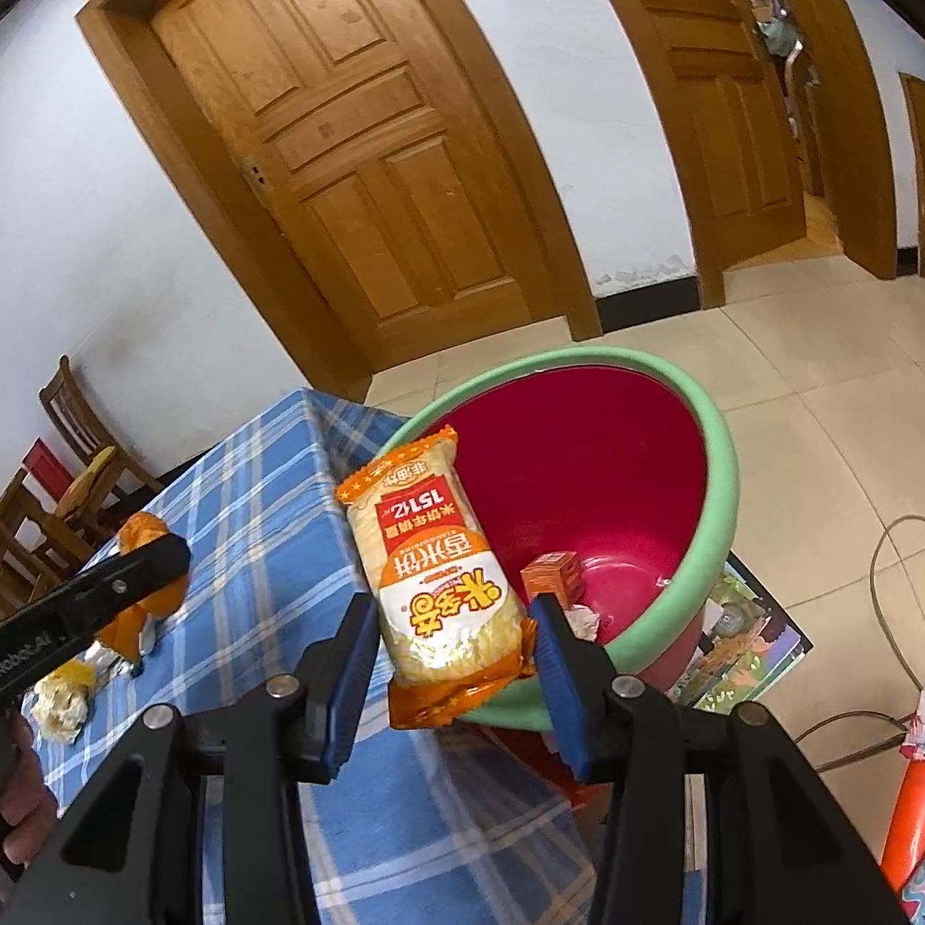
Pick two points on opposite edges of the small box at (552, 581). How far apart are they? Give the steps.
Real span: about 5.9 cm
Edges: (524, 587), (581, 576)
Span in pixels = sqrt((581 - 524)^2 + (587 - 576)^2) = 58 px
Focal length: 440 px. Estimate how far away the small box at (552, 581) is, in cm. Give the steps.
Distance from the camera = focal length * real span / span in pixels = 440 * 5.9 / 58 = 44.8 cm
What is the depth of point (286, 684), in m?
0.075
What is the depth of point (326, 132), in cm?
98.9
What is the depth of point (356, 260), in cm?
134.4
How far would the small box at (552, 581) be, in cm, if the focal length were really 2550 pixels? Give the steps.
Distance from the camera = focal length * real span / span in pixels = 2550 * 5.9 / 58 = 259.4 cm
